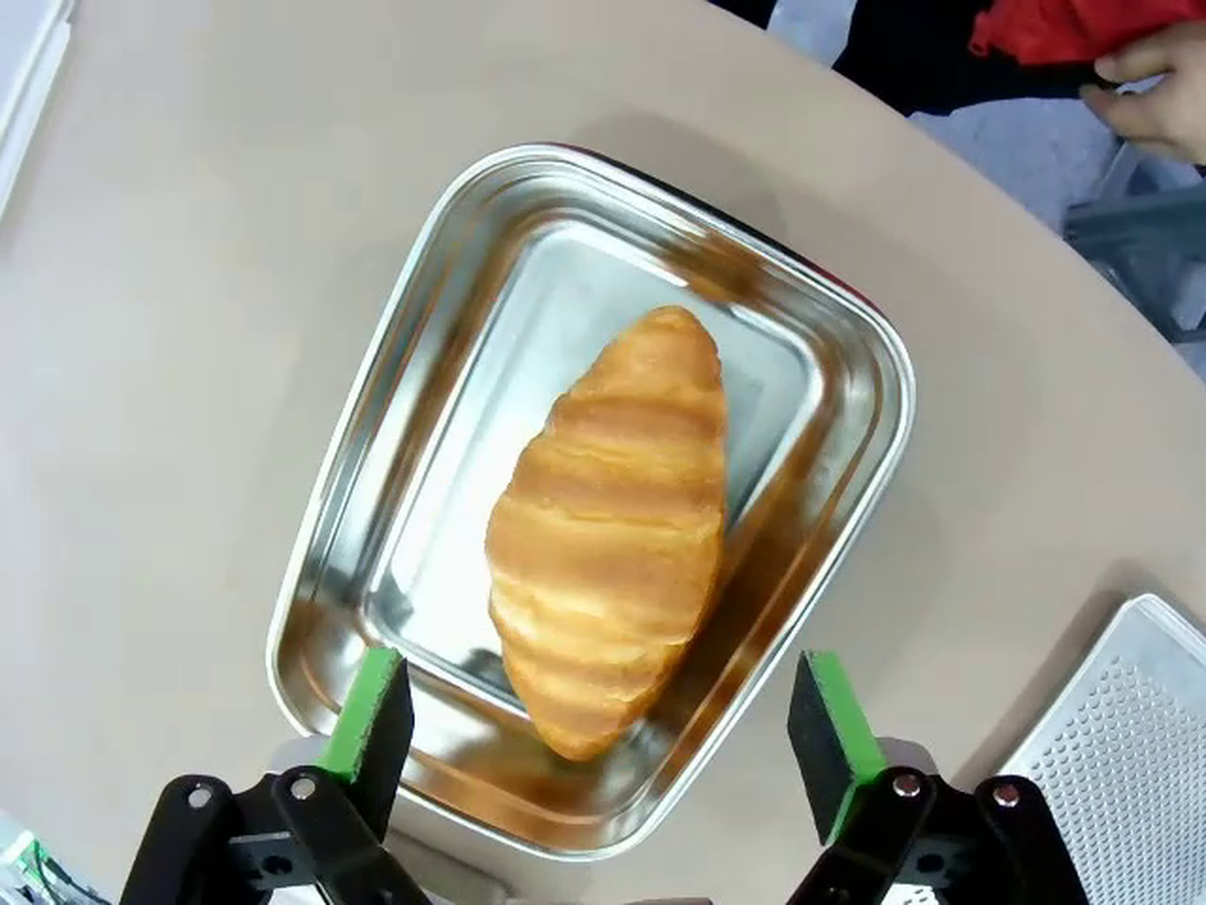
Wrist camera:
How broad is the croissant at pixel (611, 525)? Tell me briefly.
Width-wise, the croissant at pixel (611, 525) comes in at 66 millimeters.

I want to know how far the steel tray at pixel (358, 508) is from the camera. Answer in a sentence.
The photo places the steel tray at pixel (358, 508) at a depth of 195 millimeters.

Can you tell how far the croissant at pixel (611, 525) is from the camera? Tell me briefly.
The croissant at pixel (611, 525) sits 177 millimeters from the camera.

